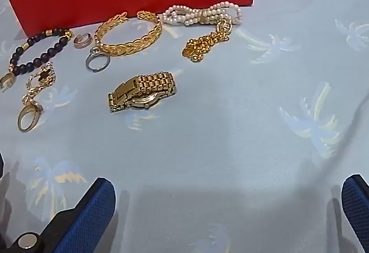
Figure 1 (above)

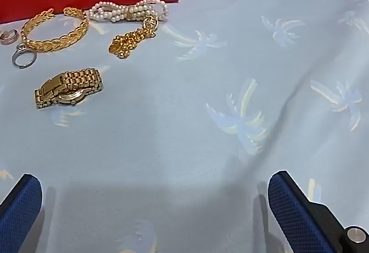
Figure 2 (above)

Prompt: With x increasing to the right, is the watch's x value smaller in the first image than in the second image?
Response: no

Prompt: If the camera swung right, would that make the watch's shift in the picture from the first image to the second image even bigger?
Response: yes

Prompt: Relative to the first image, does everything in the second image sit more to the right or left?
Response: left

